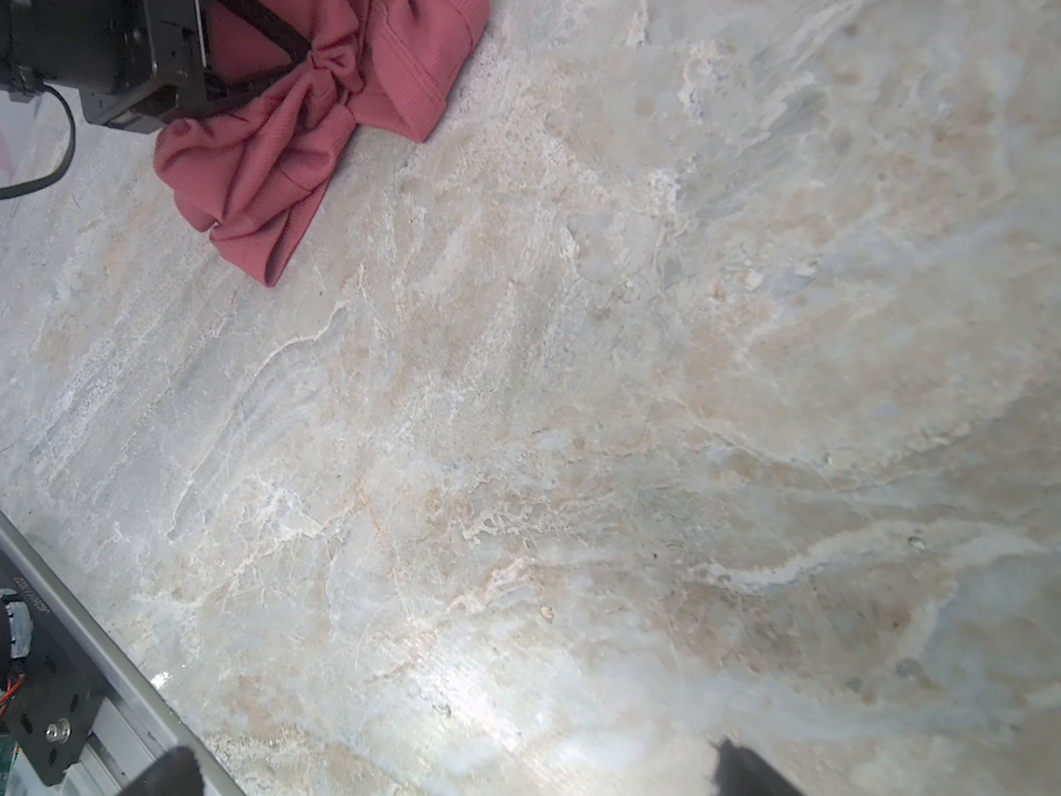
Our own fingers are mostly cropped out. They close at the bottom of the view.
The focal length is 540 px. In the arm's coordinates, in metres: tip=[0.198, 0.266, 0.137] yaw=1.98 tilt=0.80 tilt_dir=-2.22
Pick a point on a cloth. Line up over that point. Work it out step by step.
Cloth: at (244, 166)
Spot straight below the gripper: (606, 673)
Error right in the picture ≈ -0.165 m
Error up in the picture ≈ 0.234 m
Picture right, in the arm's axes = (cos(yaw), sin(yaw)) = (cos(1.98), sin(1.98)) = (-0.398, 0.917)
Picture up, in the arm's axes = (-sin(yaw), cos(yaw)) = (-0.917, -0.398)
Move = error right × picture right + error up × picture up = -0.165 × (-0.398, 0.917) + 0.234 × (-0.917, -0.398) = (-0.149, -0.244) m
Goal = tip + move = (0.198, 0.266) + (-0.149, -0.244) = (0.049, 0.022) m
Length of the move = √((-0.149)² + (-0.244)²) = 0.286 m
Lined up to begin with (within 0.02 m)? 0.286 ≥ 0.02, so no
